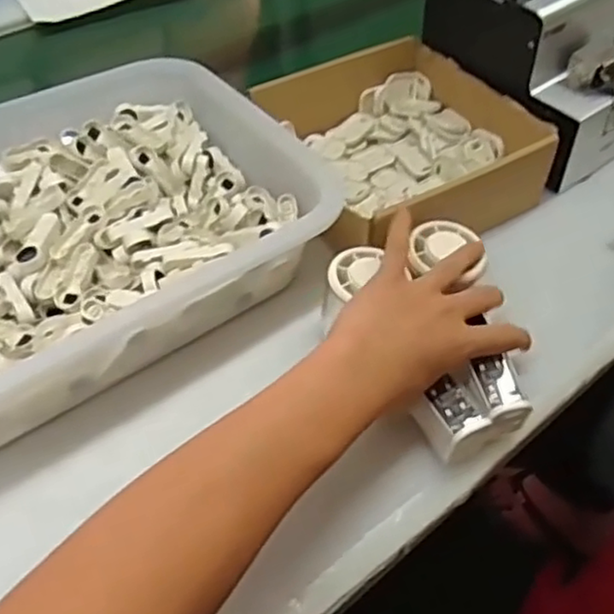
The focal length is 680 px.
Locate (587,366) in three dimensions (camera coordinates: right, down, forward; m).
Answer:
(0.199, 0.042, 0.467)

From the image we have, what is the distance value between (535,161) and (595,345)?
157 millimetres

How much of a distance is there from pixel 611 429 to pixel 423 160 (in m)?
0.282

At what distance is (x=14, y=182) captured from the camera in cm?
52.2

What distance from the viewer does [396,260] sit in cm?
42.3

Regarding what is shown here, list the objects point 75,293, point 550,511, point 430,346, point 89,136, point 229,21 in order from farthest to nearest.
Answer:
point 229,21 > point 550,511 > point 89,136 > point 75,293 > point 430,346

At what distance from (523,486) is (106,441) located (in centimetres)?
70.5

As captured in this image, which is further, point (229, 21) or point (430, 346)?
point (229, 21)

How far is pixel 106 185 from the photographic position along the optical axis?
532 mm

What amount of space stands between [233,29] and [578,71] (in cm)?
69.9

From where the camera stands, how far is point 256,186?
54.0cm

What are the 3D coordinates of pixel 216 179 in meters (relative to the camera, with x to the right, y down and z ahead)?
(-0.072, -0.103, 0.553)

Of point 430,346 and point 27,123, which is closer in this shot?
point 430,346

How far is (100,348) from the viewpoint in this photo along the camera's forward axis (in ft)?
1.421

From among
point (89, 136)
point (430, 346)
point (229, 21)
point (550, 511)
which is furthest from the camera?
point (229, 21)

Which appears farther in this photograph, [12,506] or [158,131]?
[158,131]

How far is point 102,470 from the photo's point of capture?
431 mm

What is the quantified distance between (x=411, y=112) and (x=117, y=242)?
0.305 m

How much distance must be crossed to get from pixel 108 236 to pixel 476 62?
34.6cm

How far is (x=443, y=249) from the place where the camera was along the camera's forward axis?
18.08 inches

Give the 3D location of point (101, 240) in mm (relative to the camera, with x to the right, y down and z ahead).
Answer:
(-147, -48, 498)

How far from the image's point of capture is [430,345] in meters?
0.387

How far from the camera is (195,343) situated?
0.502m
